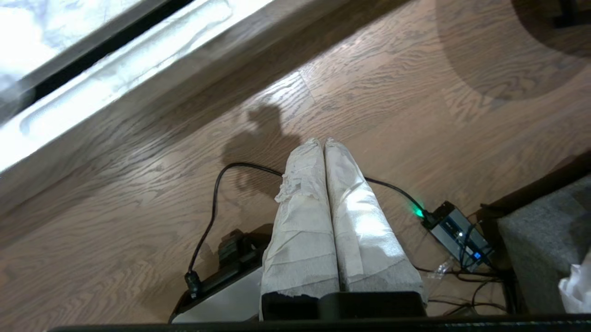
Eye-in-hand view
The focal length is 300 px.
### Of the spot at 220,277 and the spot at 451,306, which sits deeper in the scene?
the spot at 451,306

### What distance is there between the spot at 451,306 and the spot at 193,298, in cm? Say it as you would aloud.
seventy-seven centimetres

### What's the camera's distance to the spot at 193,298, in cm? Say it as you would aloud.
sixty-three centimetres

